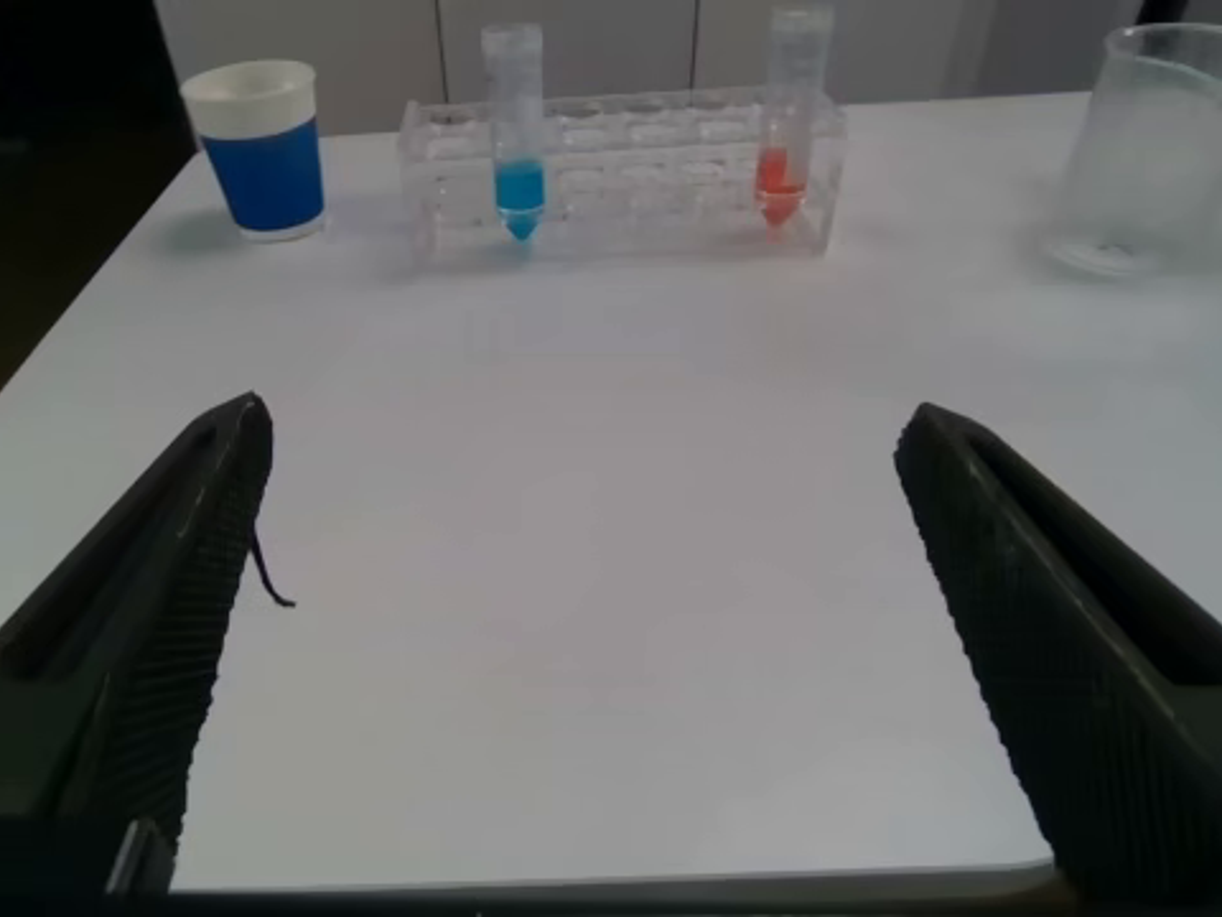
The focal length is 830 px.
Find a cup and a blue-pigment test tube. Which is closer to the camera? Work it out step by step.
Cup: at (253, 103), depth ~ 45.7 cm
Blue-pigment test tube: at (512, 42), depth ~ 41.3 cm
Comparison: 41.3 < 45.7
Answer: blue-pigment test tube
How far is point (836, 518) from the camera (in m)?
0.309
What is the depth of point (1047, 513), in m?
0.088
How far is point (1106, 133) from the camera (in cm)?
40.3
